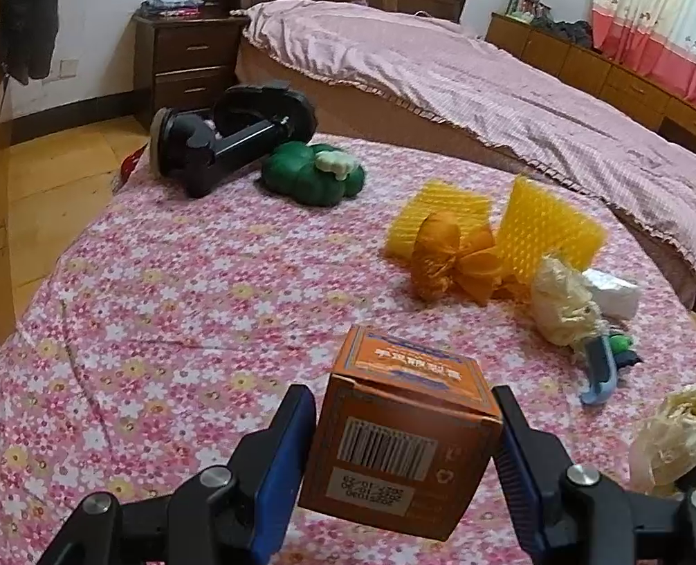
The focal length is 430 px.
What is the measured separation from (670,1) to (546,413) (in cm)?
371.7

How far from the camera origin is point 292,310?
26.1cm

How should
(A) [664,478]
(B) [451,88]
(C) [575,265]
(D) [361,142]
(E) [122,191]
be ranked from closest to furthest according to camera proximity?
1. (A) [664,478]
2. (C) [575,265]
3. (E) [122,191]
4. (D) [361,142]
5. (B) [451,88]

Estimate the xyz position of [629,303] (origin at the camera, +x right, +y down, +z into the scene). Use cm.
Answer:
(23.3, 1.8, 29.8)

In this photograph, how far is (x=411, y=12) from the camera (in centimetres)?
235.9

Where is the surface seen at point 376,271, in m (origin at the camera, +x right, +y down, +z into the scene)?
(0.020, -0.008, 0.304)

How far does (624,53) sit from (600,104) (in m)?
1.348

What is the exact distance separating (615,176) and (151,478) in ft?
3.436

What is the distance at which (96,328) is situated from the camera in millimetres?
219

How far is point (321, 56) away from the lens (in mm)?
1360

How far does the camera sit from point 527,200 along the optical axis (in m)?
0.295

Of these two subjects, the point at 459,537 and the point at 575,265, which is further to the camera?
the point at 575,265

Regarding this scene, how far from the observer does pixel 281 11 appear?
1612 mm

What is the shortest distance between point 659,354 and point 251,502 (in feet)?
1.156

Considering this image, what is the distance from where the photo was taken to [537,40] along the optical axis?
2807 millimetres

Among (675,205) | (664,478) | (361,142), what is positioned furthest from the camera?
(675,205)

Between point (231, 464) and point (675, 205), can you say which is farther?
point (675, 205)

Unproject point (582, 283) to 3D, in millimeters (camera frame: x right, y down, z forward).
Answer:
(161, 1, 262)

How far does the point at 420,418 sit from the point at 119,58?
2.146 meters

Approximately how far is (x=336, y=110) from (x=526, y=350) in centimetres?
123.0

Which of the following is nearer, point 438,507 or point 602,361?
point 438,507

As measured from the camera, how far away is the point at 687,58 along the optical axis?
85.19 inches

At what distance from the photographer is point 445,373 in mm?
109
